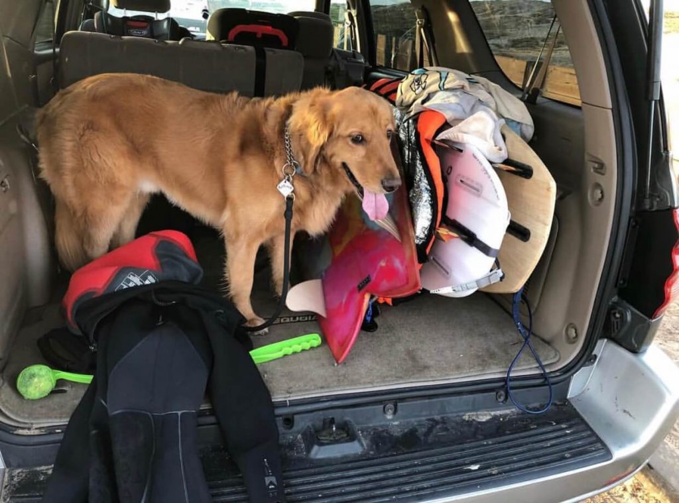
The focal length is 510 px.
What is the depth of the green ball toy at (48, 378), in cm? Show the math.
Endpoints: (21, 396), (91, 374)
Actual size ≈ 25.4 cm
Size in pixels = sqrt((91 - 21)^2 + (396 - 374)^2) = 73 px
Depth = focal length * actual size / size in pixels = 510 * 25.4 / 73 = 177.5 cm
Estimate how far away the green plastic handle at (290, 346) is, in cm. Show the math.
Endpoints: (251, 357), (321, 337)
Actual size ≈ 31.0 cm
Size in pixels = sqrt((321 - 251)^2 + (357 - 337)^2) = 73 px
Depth = focal length * actual size / size in pixels = 510 * 31.0 / 73 = 216.6 cm
